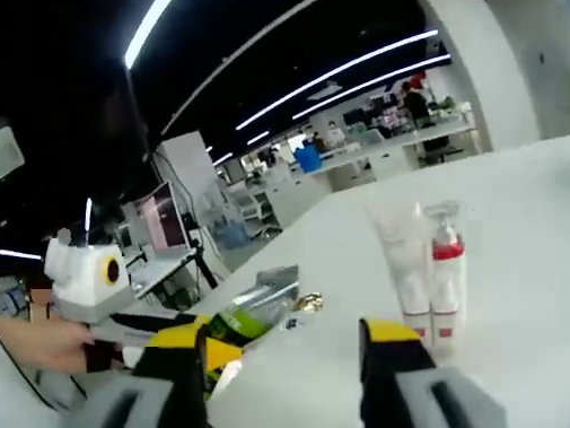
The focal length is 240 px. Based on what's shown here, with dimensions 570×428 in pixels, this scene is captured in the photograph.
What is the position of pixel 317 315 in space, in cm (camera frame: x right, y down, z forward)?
(6.0, 18.4, 40.0)

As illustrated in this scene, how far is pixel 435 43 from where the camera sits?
3566 mm

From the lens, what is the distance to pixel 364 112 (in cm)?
463.9

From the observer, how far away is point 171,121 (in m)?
3.927

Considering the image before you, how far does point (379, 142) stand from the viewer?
3.240 m

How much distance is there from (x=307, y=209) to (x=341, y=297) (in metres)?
2.681

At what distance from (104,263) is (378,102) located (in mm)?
5321

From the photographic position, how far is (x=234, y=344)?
0.565ft

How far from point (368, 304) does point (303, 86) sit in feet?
16.952

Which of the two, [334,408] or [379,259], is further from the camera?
[379,259]

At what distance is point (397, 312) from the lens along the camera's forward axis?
0.314m

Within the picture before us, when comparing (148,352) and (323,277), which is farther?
(323,277)

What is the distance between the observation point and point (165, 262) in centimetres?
76.1

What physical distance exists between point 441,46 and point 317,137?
156.83 inches

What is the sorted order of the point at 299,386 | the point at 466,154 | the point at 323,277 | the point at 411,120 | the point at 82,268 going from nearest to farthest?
the point at 82,268
the point at 299,386
the point at 323,277
the point at 466,154
the point at 411,120

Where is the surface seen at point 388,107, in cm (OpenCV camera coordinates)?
(217.4, -223.0, 426.0)

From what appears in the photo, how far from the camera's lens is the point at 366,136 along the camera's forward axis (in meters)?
3.448

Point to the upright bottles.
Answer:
(421,271)
